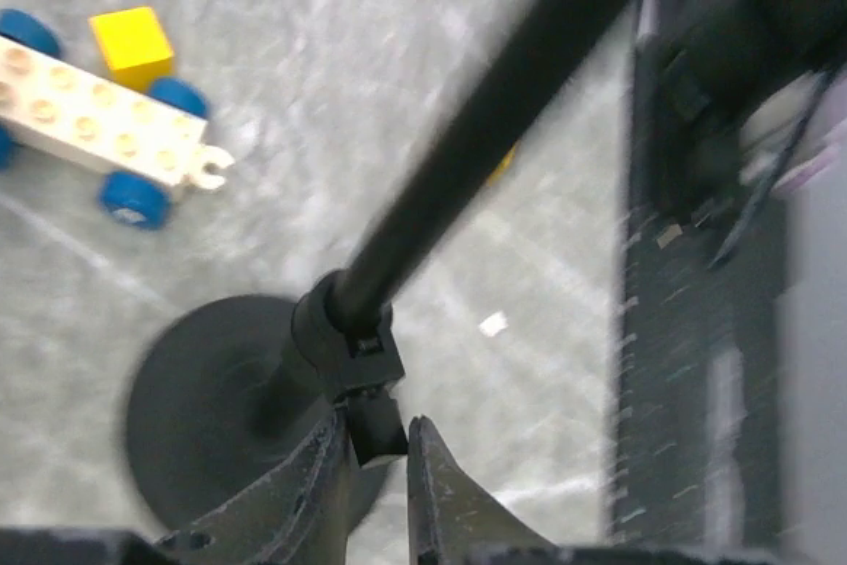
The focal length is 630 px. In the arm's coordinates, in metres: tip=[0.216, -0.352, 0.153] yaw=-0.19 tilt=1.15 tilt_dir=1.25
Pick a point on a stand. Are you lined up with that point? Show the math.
Stand: at (456, 153)
Where the gripper would land if lowered straight down: (383, 427)
Error right in the image ≈ -0.009 m (measured parallel to the ground, though from here the point appears right of the landing spot)
Error up in the image ≈ 0.026 m
Image right, in the arm's axes = (cos(yaw), sin(yaw)) = (cos(-0.19), sin(-0.19)) = (0.982, -0.189)
Image up, in the arm's axes = (-sin(yaw), cos(yaw)) = (0.189, 0.982)
Move = error right × image right + error up × image up = -0.009 × (0.982, -0.189) + 0.026 × (0.189, 0.982) = (-0.004, 0.027) m
New position = tip + move = (0.216, -0.352) + (-0.004, 0.027) = (0.212, -0.325) m
Distance to move = √((-0.004)² + 0.027²) = 0.027 m
Lined up (within 0.02 m)? 0.027 ≥ 0.02, so no
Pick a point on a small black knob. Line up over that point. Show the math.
Small black knob: at (374, 420)
Where the gripper would land if lowered straight down: (383, 427)
Error right in the image ≈ -0.006 m
Error up in the image ≈ -0.001 m
Image right, in the arm's axes = (cos(yaw), sin(yaw)) = (cos(-0.19), sin(-0.19)) = (0.982, -0.189)
Image up, in the arm's axes = (-sin(yaw), cos(yaw)) = (0.189, 0.982)
Move = error right × image right + error up × image up = -0.006 × (0.982, -0.189) + (-0.001) × (0.189, 0.982) = (-0.006, 0.000) m
New position = tip + move = (0.216, -0.352) + (-0.006, 0.000) = (0.210, -0.352) m
Distance to move = √((-0.006)² + 0.000²) = 0.006 m
Lined up before the move (within 0.02 m)? 0.006 < 0.02, so yes
